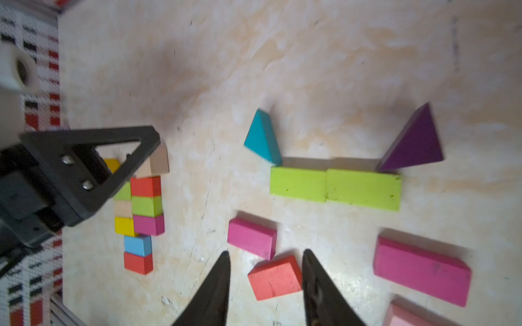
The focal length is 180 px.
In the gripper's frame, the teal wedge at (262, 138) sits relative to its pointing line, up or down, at 0.022 metres up.
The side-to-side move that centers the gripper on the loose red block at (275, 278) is 0.014 metres to the right.
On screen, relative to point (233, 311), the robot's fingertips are higher.
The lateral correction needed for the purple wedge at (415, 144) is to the right.
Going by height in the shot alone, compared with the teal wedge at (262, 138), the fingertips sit lower.
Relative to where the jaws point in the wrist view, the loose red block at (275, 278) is 0.112 metres down.
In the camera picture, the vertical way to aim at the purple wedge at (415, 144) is up.
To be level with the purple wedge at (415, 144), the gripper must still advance 0.064 metres.
